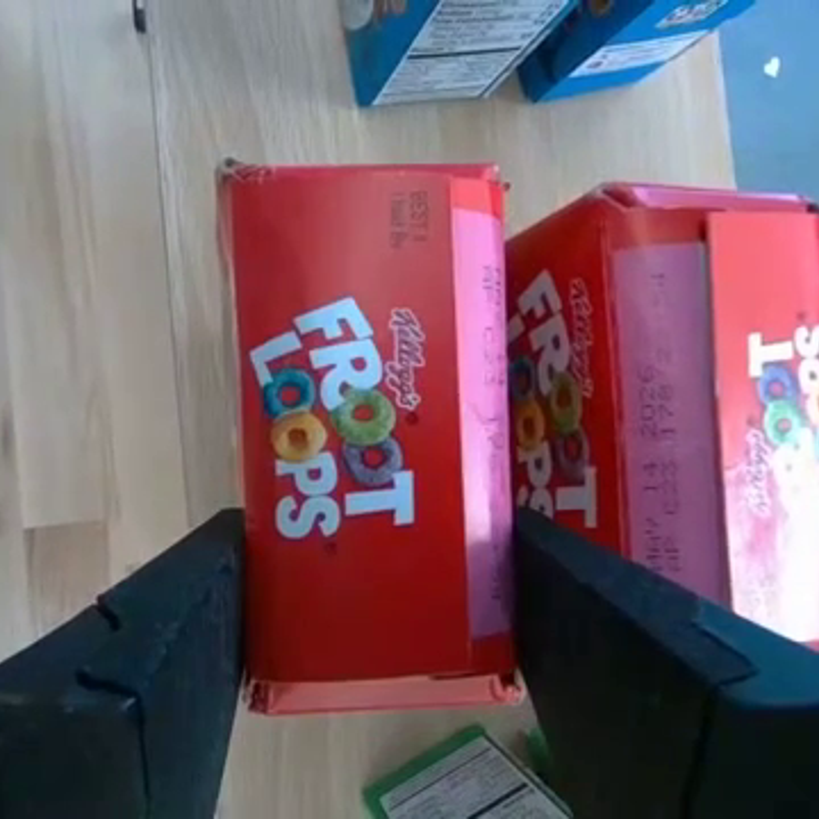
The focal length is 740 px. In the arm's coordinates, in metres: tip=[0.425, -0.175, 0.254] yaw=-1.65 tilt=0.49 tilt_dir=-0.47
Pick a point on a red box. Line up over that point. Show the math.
Red box: at (369, 433)
Going straight down, the gripper lands at: (385, 535)
Gap right in the picture ≈ -0.007 m
Gap up in the picture ≈ 0.013 m
Picture right, in the arm's axes = (cos(yaw), sin(yaw)) = (cos(-1.65), sin(-1.65)) = (-0.079, -0.997)
Picture up, in the arm's axes = (-sin(yaw), cos(yaw)) = (0.997, -0.079)
Move = gap right · picture right + gap up · picture up = -0.007 · (-0.079, -0.997) + 0.013 · (0.997, -0.079) = (0.014, 0.006) m
Target = tip + move = (0.425, -0.175) + (0.014, 0.006) = (0.439, -0.169) m
Length of the move = √(0.014² + 0.006²) = 0.015 m
Lined up already (within 0.02 m)? 0.015 < 0.02, so yes
